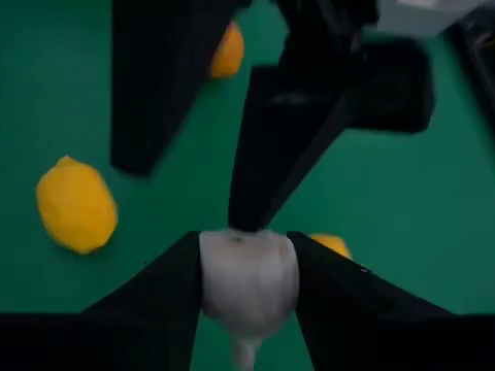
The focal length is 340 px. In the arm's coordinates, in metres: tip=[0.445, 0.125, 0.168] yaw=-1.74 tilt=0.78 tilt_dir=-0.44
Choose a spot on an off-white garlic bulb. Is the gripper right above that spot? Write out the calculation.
Off-white garlic bulb: at (245, 277)
Going straight down, the gripper lands at: (246, 243)
Offset right in the picture ~ -0.007 m
Offset up in the picture ~ -0.013 m
Picture right, in the arm's axes = (cos(yaw), sin(yaw)) = (cos(-1.74), sin(-1.74)) = (-0.168, -0.986)
Picture up, in the arm's axes = (-sin(yaw), cos(yaw)) = (0.986, -0.168)
Move = offset right * picture right + offset up * picture up = -0.007 * (-0.168, -0.986) + (-0.013) * (0.986, -0.168) = (-0.012, 0.009) m
Target = tip + move = (0.445, 0.125) + (-0.012, 0.009) = (0.433, 0.134) m
Distance to move = sqrt((-0.012)**2 + 0.009**2) = 0.015 m
Lined up (within 0.02 m)? 0.015 < 0.02, so yes
